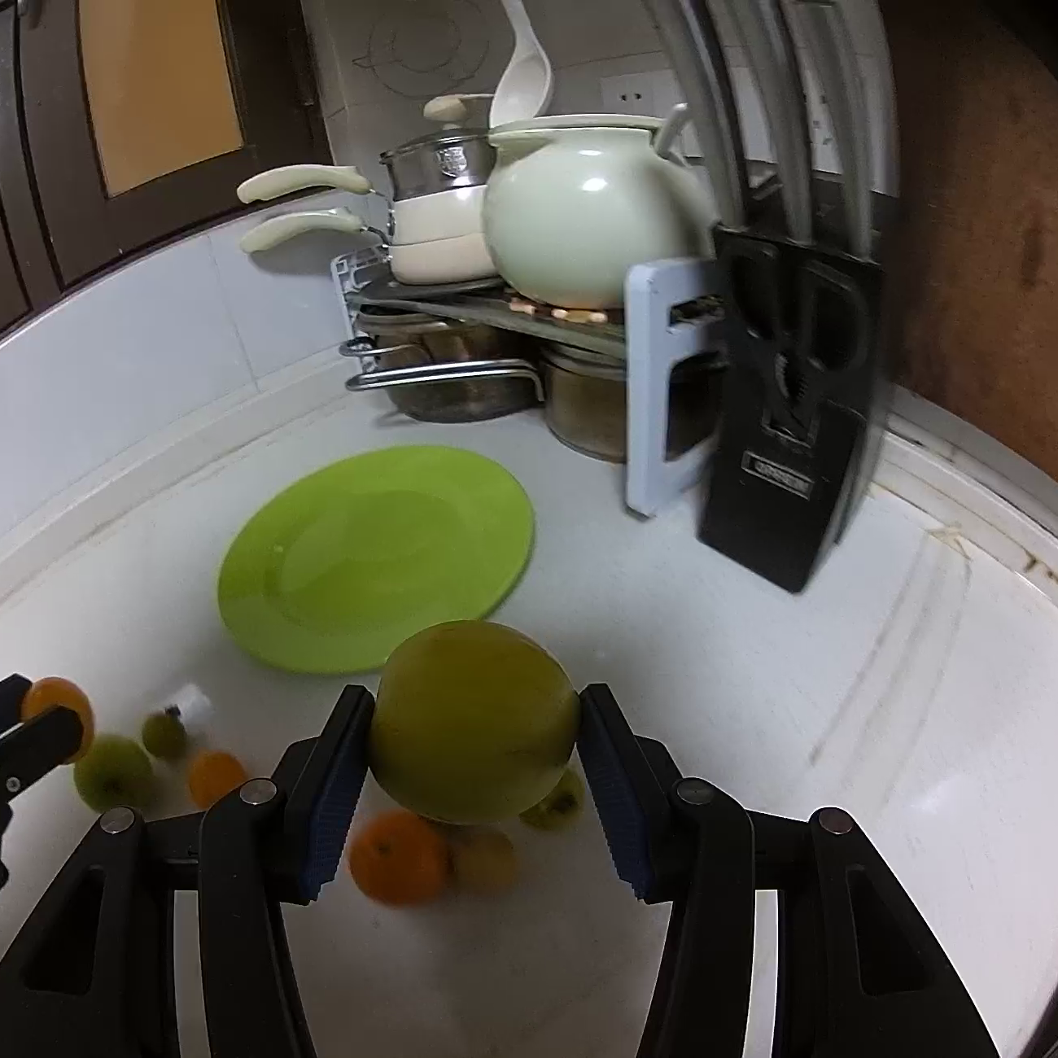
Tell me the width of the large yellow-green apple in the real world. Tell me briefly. 0.044 m or so.
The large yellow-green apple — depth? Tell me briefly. Somewhere near 0.096 m.
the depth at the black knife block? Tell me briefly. The black knife block sits about 0.225 m away.
